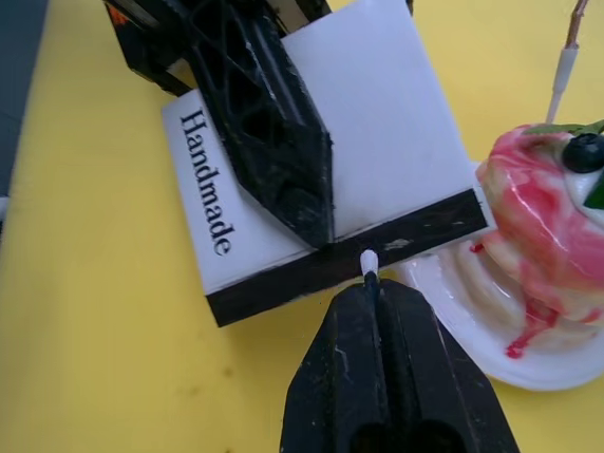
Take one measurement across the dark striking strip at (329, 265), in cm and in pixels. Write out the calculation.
Actual size ~ 8.3 cm
Endpoints: (213, 312), (479, 207)
Size in pixels = sqrt((479 - 213)**2 + (312 - 207)**2) = 286 px
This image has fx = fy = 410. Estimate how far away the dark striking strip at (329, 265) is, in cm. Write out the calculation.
Distance from the camera = focal length * actual size / size in pixels = 410 * 8.3 / 286 = 11.9 cm
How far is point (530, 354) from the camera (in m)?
0.173
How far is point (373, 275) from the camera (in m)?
0.097
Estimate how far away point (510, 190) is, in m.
0.149
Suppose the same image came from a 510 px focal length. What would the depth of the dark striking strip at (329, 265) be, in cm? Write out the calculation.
Distance from the camera = focal length * actual size / size in pixels = 510 * 8.3 / 286 = 14.8 cm
